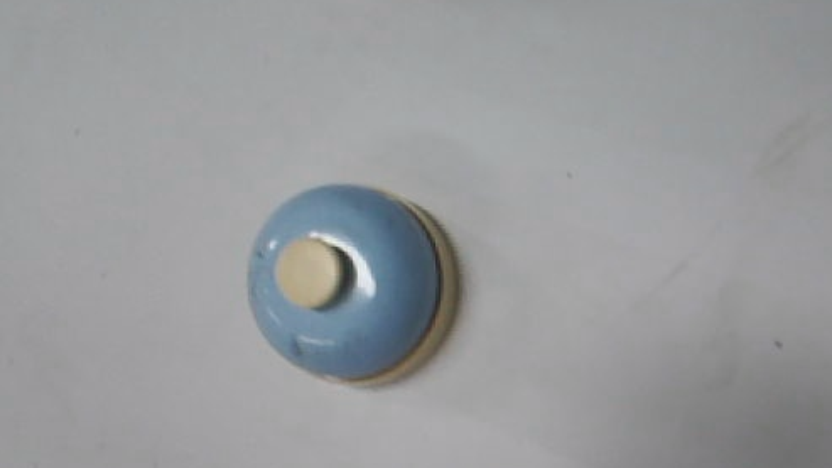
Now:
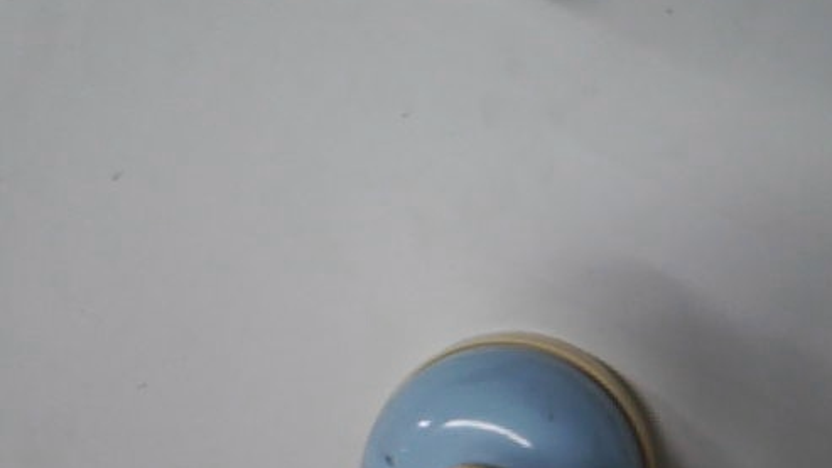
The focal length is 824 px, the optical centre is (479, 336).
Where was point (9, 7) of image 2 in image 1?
[6, 34]
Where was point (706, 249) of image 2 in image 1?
[462, 120]
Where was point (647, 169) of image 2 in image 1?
[420, 76]
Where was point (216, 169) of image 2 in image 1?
[147, 117]
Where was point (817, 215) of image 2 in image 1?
[525, 89]
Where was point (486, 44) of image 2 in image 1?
[313, 13]
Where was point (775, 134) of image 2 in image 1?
[494, 43]
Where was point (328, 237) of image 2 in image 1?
[223, 149]
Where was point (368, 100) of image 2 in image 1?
[242, 58]
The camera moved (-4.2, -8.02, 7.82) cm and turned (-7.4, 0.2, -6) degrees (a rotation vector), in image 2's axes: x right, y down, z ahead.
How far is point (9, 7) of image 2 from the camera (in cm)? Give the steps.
Same point in image 1: (6, 34)
Lens distortion: small
Corrected for the turn = (6, 34) rotated by (7.4, -0.2, 6) degrees = (14, -147)
Parallax in y = -147 - 7 = -154 px
Pixels from centre = -147 - 336 = -483 px
Depth = (focal length * move down - pixels from centre * move ahead) / parallax = (824 * (-8.02) - (-483) * 7.82) / (-154) = (-6608.48 - (-3777.06)) / (-154) = -2831.42 / (-154) = 18.4 cm
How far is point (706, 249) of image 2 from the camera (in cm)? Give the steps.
Same point in image 1: (462, 120)
Lens distortion: small
Corrected for the turn = (462, 120) rotated by (7.4, -0.2, 6) degrees = (488, 1)
Parallax in y = 1 - 249 = -248 px
Pixels from centre = 1 - 336 = -335 px
Depth = (focal length * move down - pixels from centre * move ahead) / parallax = (824 * (-8.02) - (-335) * 7.82) / (-248) = (-6608.48 - (-2619.7)) / (-248) = -3988.78 / (-248) = 16.1 cm
